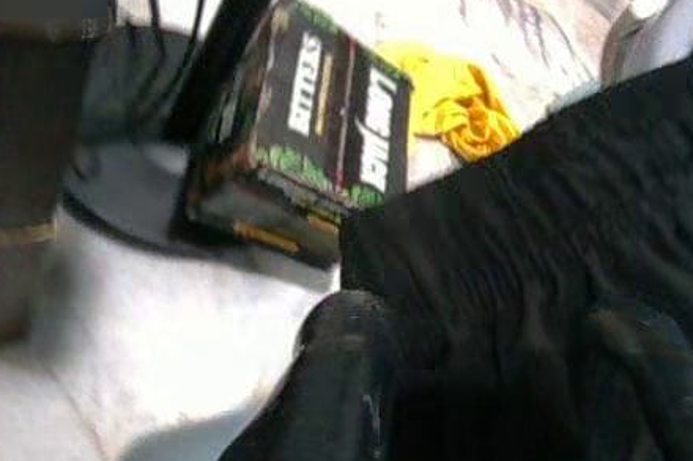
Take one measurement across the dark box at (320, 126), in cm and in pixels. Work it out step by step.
Physical size ≈ 27.6 cm
Opposite edges: (259, 241), (364, 47)
Apparent size = √((364 − 259)² + (241 − 47)²) = 221 px
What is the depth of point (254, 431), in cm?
6.7
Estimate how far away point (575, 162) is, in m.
0.135
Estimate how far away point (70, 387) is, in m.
0.629
